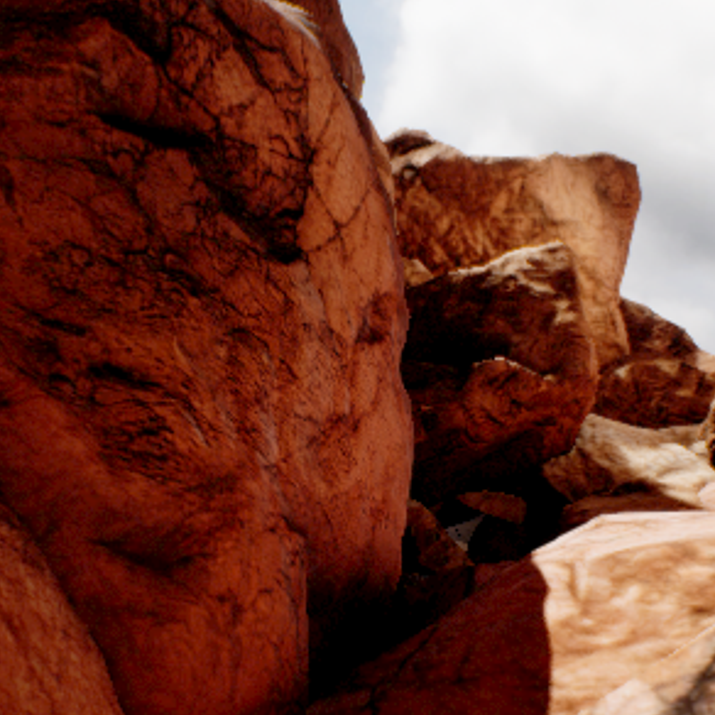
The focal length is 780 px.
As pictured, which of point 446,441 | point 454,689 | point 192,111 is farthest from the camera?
point 446,441

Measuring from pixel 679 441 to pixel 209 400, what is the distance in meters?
34.8

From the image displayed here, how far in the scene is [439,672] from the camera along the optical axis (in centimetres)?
1182

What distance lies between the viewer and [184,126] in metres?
15.2

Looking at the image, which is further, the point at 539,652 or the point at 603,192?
the point at 603,192

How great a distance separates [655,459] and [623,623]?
2900 centimetres

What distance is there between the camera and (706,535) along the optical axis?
12.7 meters

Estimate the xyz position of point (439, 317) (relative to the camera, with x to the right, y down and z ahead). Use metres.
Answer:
(3.90, -1.75, 38.29)

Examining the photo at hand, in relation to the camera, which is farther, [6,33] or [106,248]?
[6,33]

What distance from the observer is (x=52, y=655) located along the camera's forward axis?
22.8 ft

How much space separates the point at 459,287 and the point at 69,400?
30.4 meters

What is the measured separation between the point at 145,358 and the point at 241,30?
924 centimetres

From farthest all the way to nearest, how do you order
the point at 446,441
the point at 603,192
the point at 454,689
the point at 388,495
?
the point at 603,192
the point at 446,441
the point at 388,495
the point at 454,689

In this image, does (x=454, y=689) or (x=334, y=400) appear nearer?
(x=454, y=689)

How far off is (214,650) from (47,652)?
2410 mm

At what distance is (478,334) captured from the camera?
3677 cm

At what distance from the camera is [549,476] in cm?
3890

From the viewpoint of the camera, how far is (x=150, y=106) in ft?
48.4

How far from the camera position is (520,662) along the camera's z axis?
1123cm

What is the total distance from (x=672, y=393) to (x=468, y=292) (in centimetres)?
2038

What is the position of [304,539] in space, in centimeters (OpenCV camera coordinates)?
(-89, 310, 1285)

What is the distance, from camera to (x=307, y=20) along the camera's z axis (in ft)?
65.3

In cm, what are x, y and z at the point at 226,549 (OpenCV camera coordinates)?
(-162, 240, 942)
